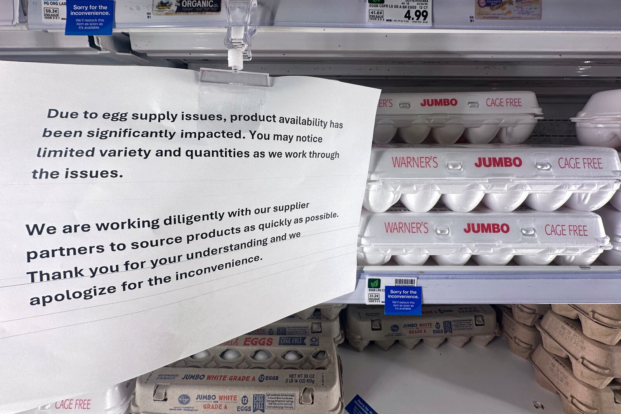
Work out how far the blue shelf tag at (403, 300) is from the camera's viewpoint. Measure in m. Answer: about 0.509m
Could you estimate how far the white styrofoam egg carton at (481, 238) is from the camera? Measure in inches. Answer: about 20.3in
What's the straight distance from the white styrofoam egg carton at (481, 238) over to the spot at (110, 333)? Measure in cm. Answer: about 42.2cm
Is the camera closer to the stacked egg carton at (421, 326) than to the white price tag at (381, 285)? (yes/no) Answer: no
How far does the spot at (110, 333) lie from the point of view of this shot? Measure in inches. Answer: about 14.8in
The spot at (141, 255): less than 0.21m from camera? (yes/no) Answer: no
